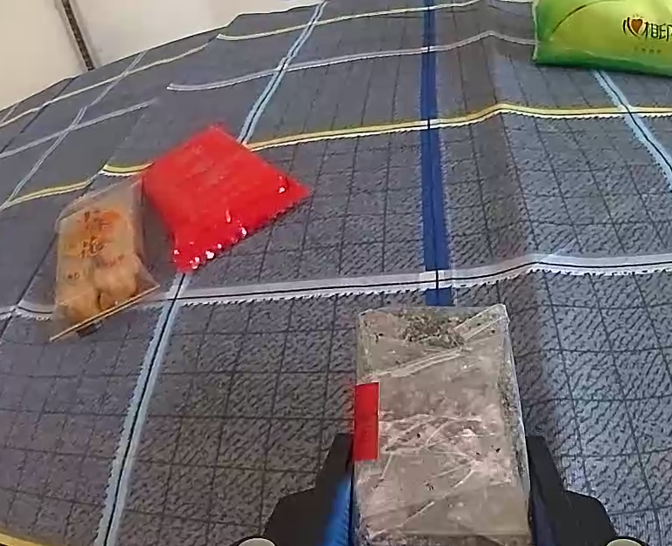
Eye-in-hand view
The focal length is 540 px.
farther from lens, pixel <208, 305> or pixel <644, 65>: pixel <644, 65>
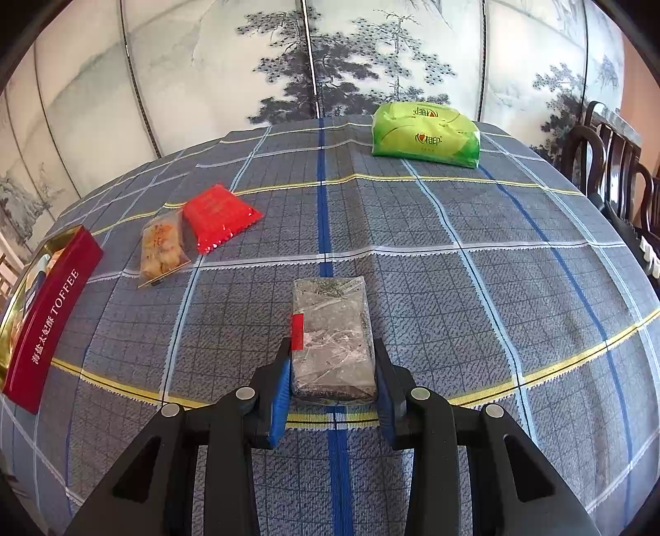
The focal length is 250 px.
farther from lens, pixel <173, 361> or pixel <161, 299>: pixel <161, 299>
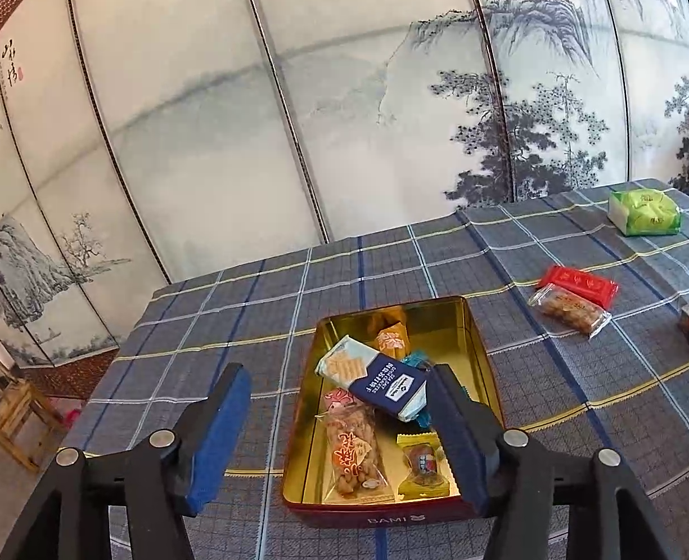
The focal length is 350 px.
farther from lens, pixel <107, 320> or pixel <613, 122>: pixel <107, 320>
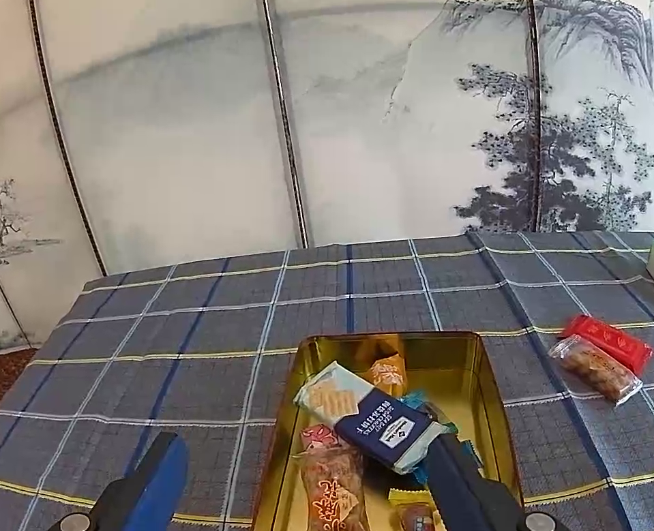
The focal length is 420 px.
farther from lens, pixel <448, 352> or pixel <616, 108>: pixel <616, 108>
